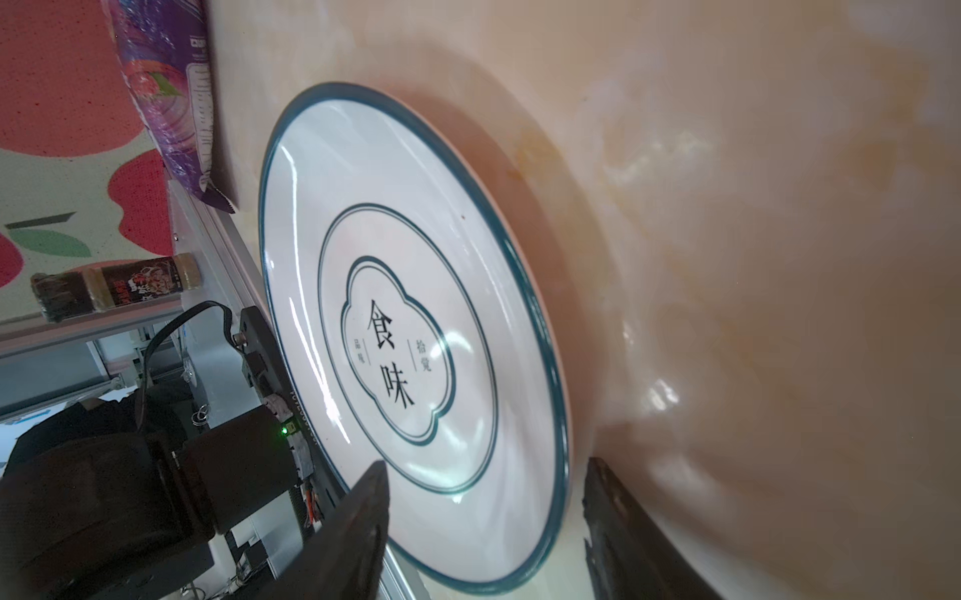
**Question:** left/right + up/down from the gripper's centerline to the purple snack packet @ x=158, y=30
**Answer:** left 176 millimetres; up 125 millimetres

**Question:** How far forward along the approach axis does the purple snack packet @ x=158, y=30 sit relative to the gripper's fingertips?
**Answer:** 156 millimetres

